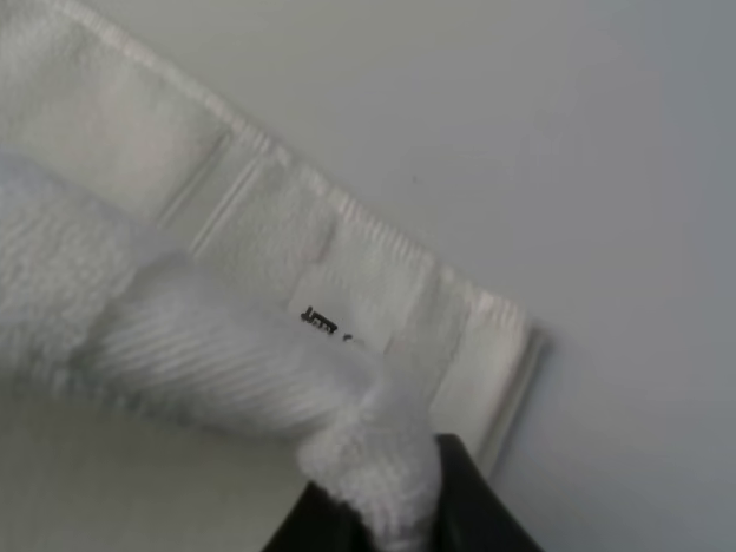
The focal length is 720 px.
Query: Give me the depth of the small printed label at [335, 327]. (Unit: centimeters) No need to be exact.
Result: 19
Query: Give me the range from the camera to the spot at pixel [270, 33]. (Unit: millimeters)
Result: 212
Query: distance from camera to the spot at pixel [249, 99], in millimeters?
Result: 204
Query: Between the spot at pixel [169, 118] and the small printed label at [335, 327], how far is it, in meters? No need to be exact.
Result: 0.07
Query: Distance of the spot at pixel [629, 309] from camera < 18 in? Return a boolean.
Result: true
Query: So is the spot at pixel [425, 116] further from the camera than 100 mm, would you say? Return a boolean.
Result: true
